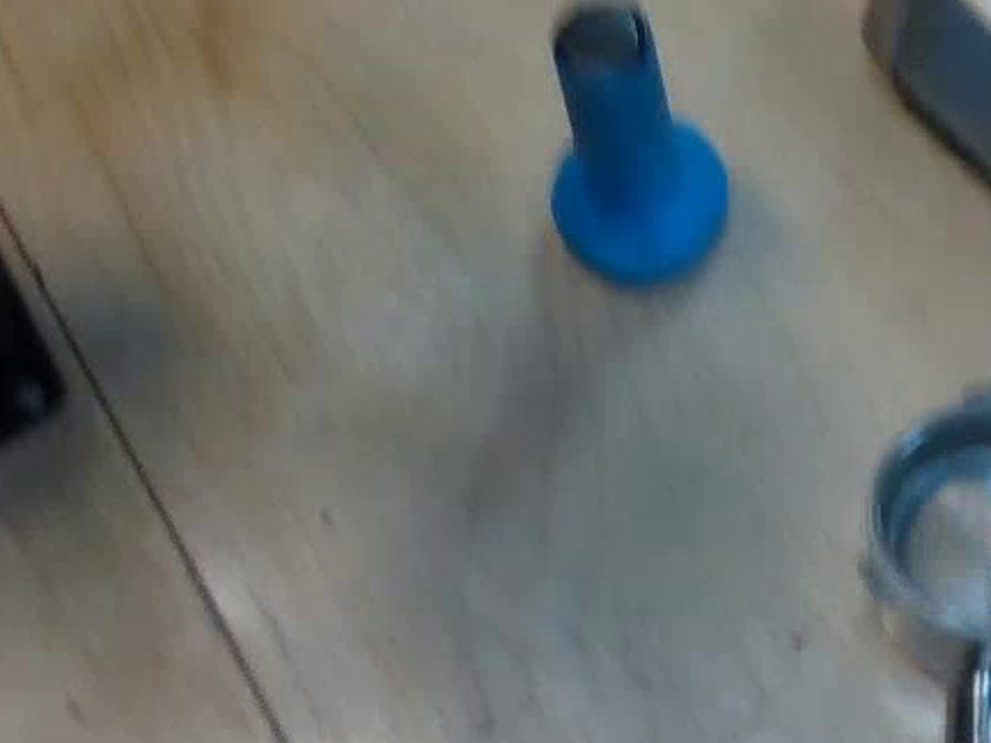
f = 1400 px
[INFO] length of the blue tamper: 8 cm
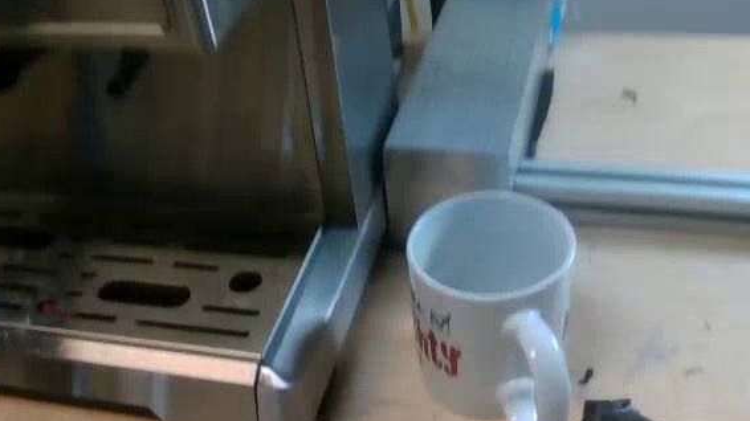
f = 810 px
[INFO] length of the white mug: 12 cm
